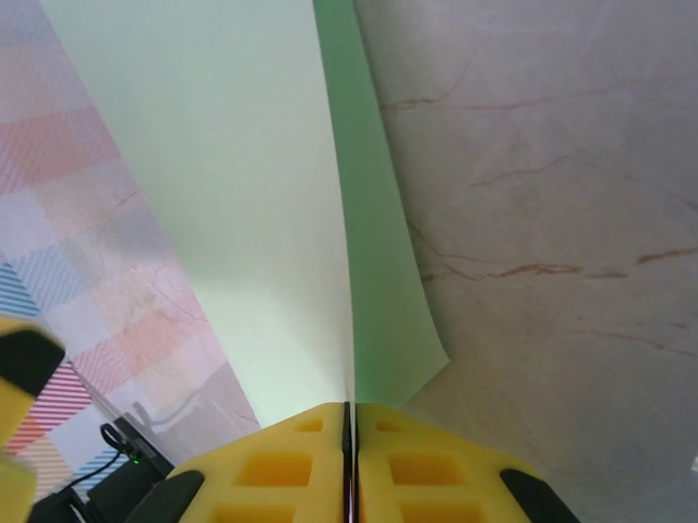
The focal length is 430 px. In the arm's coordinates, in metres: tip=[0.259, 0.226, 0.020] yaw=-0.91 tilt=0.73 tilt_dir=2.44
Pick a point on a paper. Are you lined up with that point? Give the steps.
Paper: at (398, 351)
Spot straight below the gripper: (381, 393)
Offset right in the picture ≈ 0.006 m
Offset up in the picture ≈ 0.021 m
Picture right, in the arm's axes = (cos(yaw), sin(yaw)) = (cos(-0.91), sin(-0.91)) = (0.614, -0.790)
Picture up, in the arm's axes = (-sin(yaw), cos(yaw)) = (0.790, 0.614)
Move = offset right × picture right + offset up × picture up = 0.006 × (0.614, -0.790) + 0.021 × (0.790, 0.614) = (0.020, 0.008) m
Goal = tip + move = (0.259, 0.226) + (0.020, 0.008) = (0.279, 0.234) m
Distance to move = √(0.020² + 0.008²) = 0.022 m
Lined up (within 0.02 m)? 0.022 ≥ 0.02, so no
